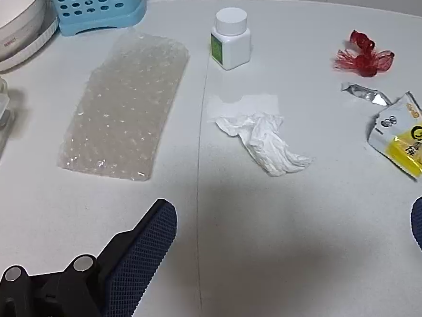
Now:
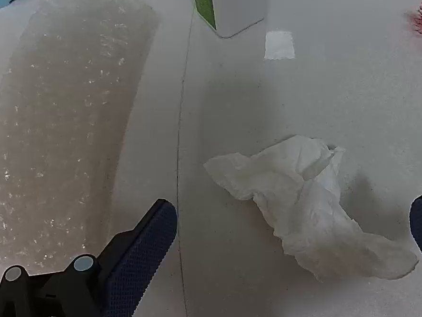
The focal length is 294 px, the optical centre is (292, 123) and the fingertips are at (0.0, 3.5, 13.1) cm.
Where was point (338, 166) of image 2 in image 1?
[280, 122]
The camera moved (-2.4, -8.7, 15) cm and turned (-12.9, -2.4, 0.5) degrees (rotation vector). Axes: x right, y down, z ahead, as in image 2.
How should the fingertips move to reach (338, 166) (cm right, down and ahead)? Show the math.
Same point in image 1: (280, 122)
Lens distortion: small
Without the rotation = (280, 122) rotated by (12.9, 2.4, -0.5) degrees = (292, 55)
Disparity in y = 55 - 166 = -111 px
Pixels from centre = 55 - 123 = -68 px
Depth = (focal length * move down - pixels from centre * move ahead) / disparity = (294 * (-8.7) - (-68) * 15) / (-111) = (-2557.8 - (-1020)) / (-111) = -1537.8 / (-111) = 13.9 cm
Right of the camera = (x - centre x) * depth / focal length = (338 - 292) * 13.9 / 294 = 2.2 cm
Down from the camera = (y - centre y) * depth / focal length = (166 - 123) * 13.9 / 294 = 2.0 cm
Offset = (right, down, depth) - fingertips = (2.2, 2.0, 13.9) - (0.0, 3.5, 13.1) = (2.2, -1.5, 0.8) cm
Would the fingertips close on that exact spot? maybe
